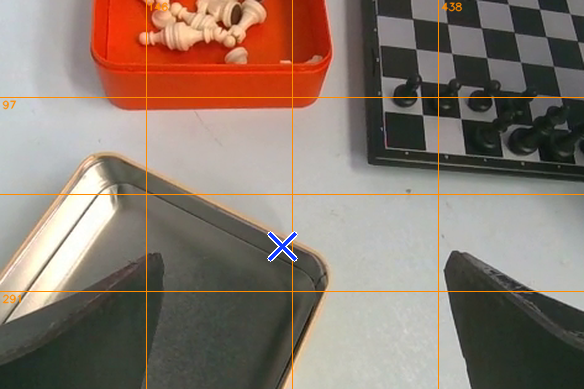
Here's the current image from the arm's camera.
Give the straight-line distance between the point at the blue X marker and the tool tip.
Something like 7.2 in.
